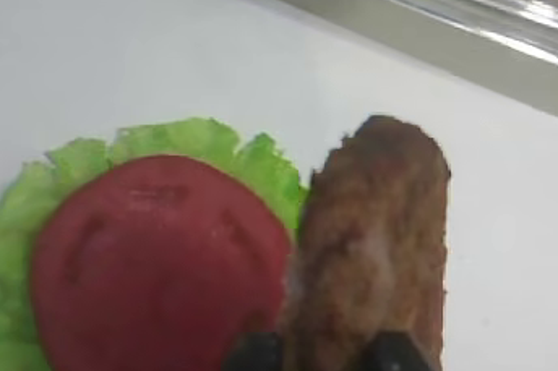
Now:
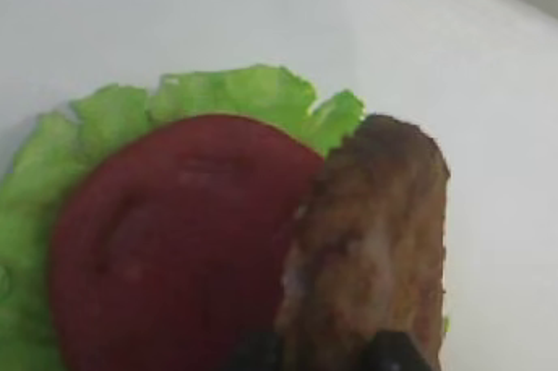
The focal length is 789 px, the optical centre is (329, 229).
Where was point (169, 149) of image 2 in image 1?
[122, 184]
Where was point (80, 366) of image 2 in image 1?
[58, 355]
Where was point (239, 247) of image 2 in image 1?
[180, 256]
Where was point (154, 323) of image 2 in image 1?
[115, 318]
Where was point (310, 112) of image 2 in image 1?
[236, 152]
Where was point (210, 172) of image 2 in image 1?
[155, 199]
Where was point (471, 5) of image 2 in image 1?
[372, 63]
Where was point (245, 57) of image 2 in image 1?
[190, 115]
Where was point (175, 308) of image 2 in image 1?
[132, 306]
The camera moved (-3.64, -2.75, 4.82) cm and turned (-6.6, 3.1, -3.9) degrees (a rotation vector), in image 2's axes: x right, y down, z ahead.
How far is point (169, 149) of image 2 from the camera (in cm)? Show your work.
Match in image 1: (122, 184)
Lens distortion: small
Corrected for the turn = (122, 184) rotated by (6.6, -3.1, 3.9) degrees = (79, 74)
Parallax in x = 79 - 169 = -90 px
Pixels from centre = 79 - 329 = -250 px
Depth = (focal length * move right - pixels from centre * move ahead) / parallax = (789 * (-3.64) - (-250) * 4.82) / (-90) = (-2871.96 - (-1205)) / (-90) = -1666.96 / (-90) = 18.5 cm
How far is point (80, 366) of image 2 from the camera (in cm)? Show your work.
Match in image 1: (58, 355)
Lens distortion: small
Corrected for the turn = (58, 355) rotated by (6.6, -3.1, 3.9) degrees = (7, 244)
Parallax in y = 244 - 366 = -122 px
Pixels from centre = 244 - 229 = 15 px
Depth = (focal length * move down - pixels from centre * move ahead) / parallax = (789 * (-2.75) - 15 * 4.82) / (-122) = (-2169.75 - 72.3) / (-122) = -2242.05 / (-122) = 18.4 cm
